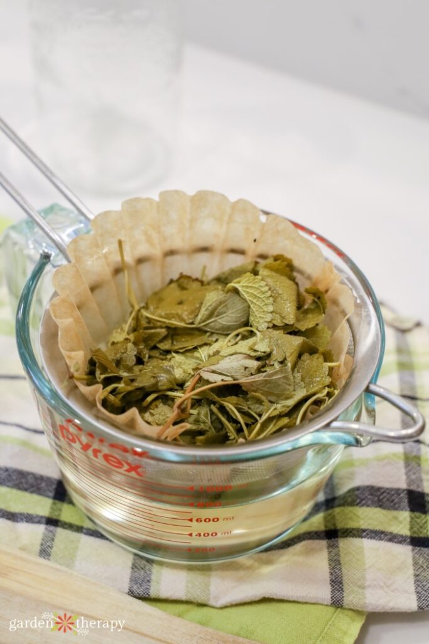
| true distance the surface at 412,517 to the paper coffee filter near 168,258 | 17.0 centimeters |
| the paper coffee filter distance to camera | 52.6 centimeters |
| the surface at 412,517 depth (from camera) | 51.2 centimeters |
| direct distance the surface at 255,551–the surface at 231,362 | 9.6 centimeters |
| camera range to the surface at 200,270 | 53.5 centimeters |
| the surface at 255,551 depth (from camera) | 49.4 centimeters |
| depth at the surface at 231,362 | 45.6 centimeters |
